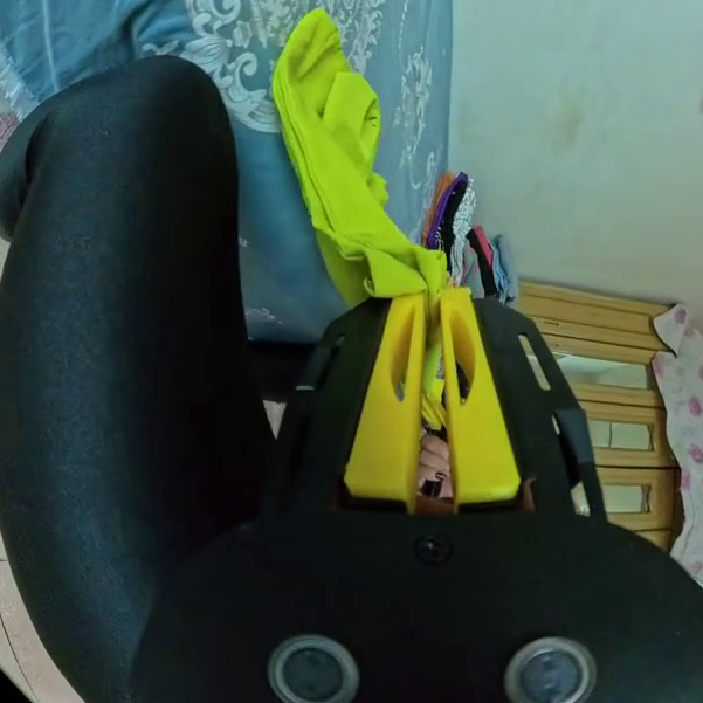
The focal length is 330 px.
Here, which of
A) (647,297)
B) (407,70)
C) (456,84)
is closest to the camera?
(407,70)

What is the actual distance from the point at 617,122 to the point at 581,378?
2.011 metres

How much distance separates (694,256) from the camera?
4.838 feet

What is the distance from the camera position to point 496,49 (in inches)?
38.89

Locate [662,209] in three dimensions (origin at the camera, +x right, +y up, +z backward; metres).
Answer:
(1.969, 0.866, -1.321)

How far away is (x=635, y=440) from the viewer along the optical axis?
195.1 cm

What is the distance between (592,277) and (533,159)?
4.509 ft

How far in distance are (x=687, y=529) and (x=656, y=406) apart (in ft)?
3.611

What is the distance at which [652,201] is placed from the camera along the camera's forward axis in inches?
51.88

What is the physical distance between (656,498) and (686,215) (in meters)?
2.169

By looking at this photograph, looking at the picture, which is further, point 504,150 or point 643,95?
point 504,150

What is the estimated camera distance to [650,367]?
6.715 ft

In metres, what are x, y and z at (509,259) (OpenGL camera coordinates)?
(1.189, 0.695, -2.229)

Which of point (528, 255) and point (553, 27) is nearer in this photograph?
point (553, 27)

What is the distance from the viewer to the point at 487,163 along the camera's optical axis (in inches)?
65.09

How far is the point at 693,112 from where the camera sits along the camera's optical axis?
706 mm

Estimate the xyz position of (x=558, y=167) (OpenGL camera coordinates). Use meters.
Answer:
(1.185, 1.074, -1.459)

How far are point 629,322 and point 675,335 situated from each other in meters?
0.488

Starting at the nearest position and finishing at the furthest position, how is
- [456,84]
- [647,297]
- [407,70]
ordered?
[407,70] → [456,84] → [647,297]

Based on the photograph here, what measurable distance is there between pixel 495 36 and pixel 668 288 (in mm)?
2535

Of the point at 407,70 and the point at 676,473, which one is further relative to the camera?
the point at 676,473

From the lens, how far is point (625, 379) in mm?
2133

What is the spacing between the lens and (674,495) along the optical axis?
161.2 centimetres
